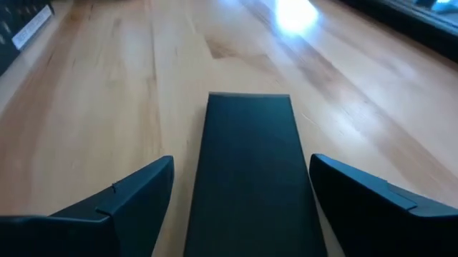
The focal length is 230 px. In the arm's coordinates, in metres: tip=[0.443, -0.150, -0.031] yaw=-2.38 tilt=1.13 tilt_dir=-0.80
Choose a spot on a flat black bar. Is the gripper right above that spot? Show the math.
Flat black bar: pixel (250, 143)
Spot straight below the gripper: (250, 168)
Offset right in the image ≈ -0.001 m
Offset up in the image ≈ 0.008 m
Image right, in the arm's axes = (cos(yaw), sin(yaw)) = (cos(-2.38), sin(-2.38)) = (-0.724, -0.690)
Image up, in the arm's axes = (-sin(yaw), cos(yaw)) = (0.690, -0.724)
Move = offset right · image right + offset up · image up = -0.001 · (-0.724, -0.690) + 0.008 · (0.690, -0.724) = (0.006, -0.005) m
Goal = tip + move = (0.443, -0.150) + (0.006, -0.005) = (0.449, -0.155) m
Distance to move = √(0.006² + (-0.005)²) = 0.008 m
Lined up (within 0.02 m)? 0.008 < 0.02, so yes
